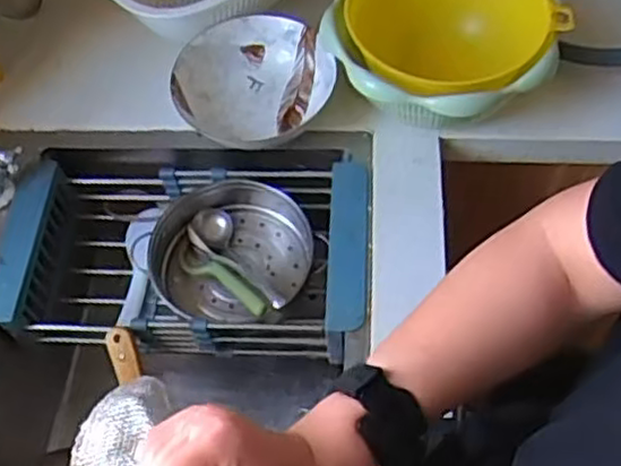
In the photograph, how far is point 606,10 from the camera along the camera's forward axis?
3.497 feet

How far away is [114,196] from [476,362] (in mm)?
552

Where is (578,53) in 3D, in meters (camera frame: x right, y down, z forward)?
(0.295, -0.197, 0.824)

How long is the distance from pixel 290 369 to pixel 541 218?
514 mm

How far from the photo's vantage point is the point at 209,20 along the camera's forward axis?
828 mm

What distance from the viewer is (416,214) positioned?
76.9 cm

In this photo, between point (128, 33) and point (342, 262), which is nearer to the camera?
point (342, 262)

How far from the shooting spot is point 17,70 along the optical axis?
0.879m

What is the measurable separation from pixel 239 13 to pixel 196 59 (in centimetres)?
7.3

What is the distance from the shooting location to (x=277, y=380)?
892 millimetres

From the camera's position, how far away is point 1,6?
2.767 ft

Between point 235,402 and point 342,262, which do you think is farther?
point 235,402

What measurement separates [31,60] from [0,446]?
1.732ft

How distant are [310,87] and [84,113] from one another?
11.56 inches

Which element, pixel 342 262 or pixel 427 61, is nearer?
pixel 342 262

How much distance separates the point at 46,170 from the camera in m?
0.817

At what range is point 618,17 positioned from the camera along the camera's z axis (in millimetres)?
1072

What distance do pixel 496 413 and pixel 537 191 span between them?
408mm

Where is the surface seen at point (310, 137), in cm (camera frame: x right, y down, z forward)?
(0.0, -10.7, 83.3)

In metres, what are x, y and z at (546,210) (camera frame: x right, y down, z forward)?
(0.138, -0.013, 0.441)

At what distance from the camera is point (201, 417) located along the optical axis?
0.373 metres
